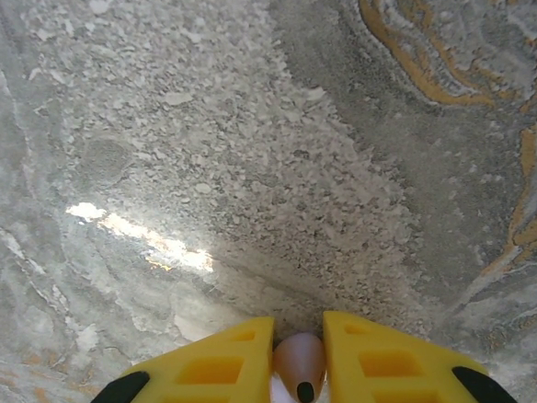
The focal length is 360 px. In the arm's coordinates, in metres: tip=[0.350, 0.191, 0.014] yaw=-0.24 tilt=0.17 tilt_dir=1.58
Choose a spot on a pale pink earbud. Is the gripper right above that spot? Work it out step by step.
Pale pink earbud: pixel (299, 364)
Spot straight below the gripper: (299, 330)
Offset right in the image ≈ 0.000 m
Offset up in the image ≈ -0.002 m
Image right, in the arm's axes = (cos(yaw), sin(yaw)) = (cos(-0.24), sin(-0.24)) = (0.971, -0.238)
Image up, in the arm's axes = (-sin(yaw), cos(yaw)) = (0.238, 0.971)
Move = offset right × image right + offset up × image up = 0.000 × (0.971, -0.238) + (-0.002) × (0.238, 0.971) = (0.000, -0.002) m
Target = tip + move = (0.350, 0.191) + (0.000, -0.002) = (0.350, 0.189) m
Distance to move = √(0.000² + (-0.002)²) = 0.002 m
Lined up (within 0.02 m)? 0.002 < 0.02, so yes
